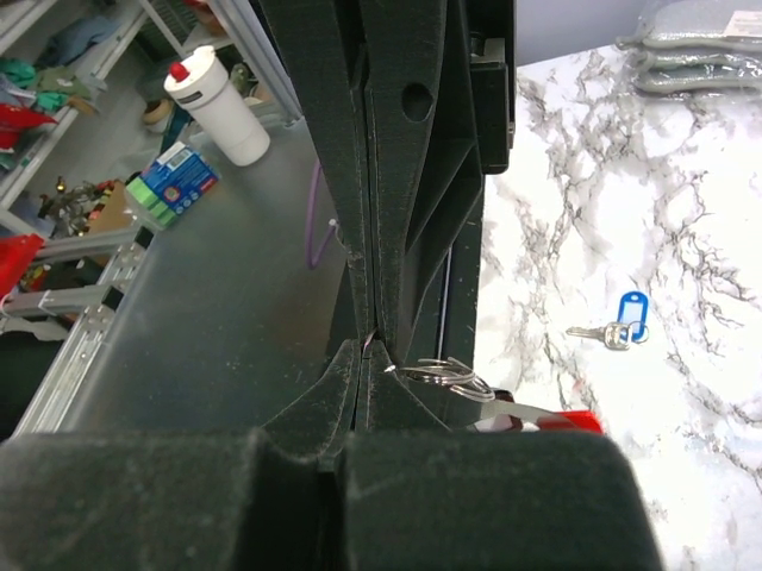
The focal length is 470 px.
Sideways distance, fingertips to the silver key at [610, 333]?
Options: right by 8.1 in | left by 8.1 in
right by 8.1 in
How much approach distance remains between the fingertips and the silver key at [610, 333]?
Options: 2.7 in | 4.0 in | 5.9 in | 8.8 in
5.9 in
